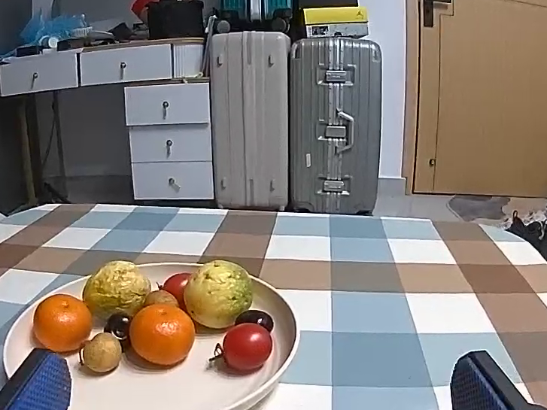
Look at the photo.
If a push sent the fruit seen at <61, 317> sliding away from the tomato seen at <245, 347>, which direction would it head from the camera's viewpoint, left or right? left
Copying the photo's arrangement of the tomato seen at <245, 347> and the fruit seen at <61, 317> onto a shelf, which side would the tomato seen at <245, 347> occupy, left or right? right
